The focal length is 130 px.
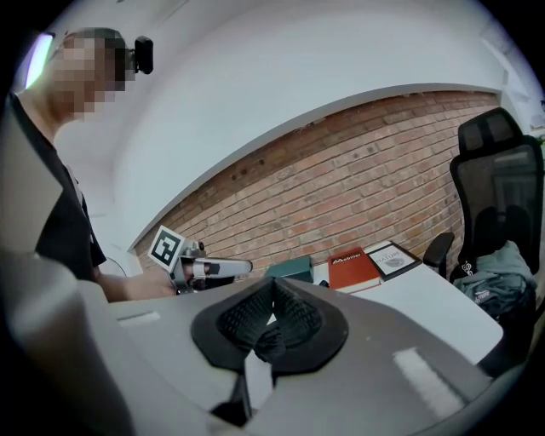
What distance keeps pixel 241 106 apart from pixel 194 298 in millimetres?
750

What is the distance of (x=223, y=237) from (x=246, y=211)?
24.7 cm

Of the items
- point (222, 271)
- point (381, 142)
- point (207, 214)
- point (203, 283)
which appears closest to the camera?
point (222, 271)

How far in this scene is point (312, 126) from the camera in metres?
0.563

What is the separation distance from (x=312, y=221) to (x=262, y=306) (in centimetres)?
57.4

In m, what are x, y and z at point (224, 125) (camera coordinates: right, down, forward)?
(-0.255, -0.457, 0.549)

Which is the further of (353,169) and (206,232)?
(206,232)

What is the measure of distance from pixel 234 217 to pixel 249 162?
1.096ft

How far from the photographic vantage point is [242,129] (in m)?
0.526

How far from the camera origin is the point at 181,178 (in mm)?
670

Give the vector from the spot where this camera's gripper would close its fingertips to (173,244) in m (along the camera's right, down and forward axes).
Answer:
(-0.169, -0.003, 0.079)

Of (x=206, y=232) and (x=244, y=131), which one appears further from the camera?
(x=206, y=232)

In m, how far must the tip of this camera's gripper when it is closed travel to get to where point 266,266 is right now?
0.671

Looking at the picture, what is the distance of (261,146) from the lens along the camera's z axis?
1.959ft

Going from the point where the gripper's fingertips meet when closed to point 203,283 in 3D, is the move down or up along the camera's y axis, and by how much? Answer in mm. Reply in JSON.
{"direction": "down", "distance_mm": 83}

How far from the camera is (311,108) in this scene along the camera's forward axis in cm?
43.2

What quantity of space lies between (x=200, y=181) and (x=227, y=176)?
166 millimetres

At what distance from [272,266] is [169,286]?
1.860 ft

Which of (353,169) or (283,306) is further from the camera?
(353,169)

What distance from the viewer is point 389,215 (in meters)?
0.510

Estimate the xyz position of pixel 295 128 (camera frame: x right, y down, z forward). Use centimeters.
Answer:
(10.1, -41.8, 54.0)

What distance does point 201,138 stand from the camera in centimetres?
59.7

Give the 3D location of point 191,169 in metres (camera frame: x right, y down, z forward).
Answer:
(-0.480, -0.264, 0.640)

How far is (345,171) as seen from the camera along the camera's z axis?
0.552 metres

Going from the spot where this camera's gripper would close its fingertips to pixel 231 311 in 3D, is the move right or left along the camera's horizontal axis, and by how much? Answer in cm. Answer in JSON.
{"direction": "left", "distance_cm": 1.6}

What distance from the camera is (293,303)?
7.7 centimetres

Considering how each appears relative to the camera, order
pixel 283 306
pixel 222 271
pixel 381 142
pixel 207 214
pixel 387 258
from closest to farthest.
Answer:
pixel 283 306, pixel 222 271, pixel 387 258, pixel 381 142, pixel 207 214
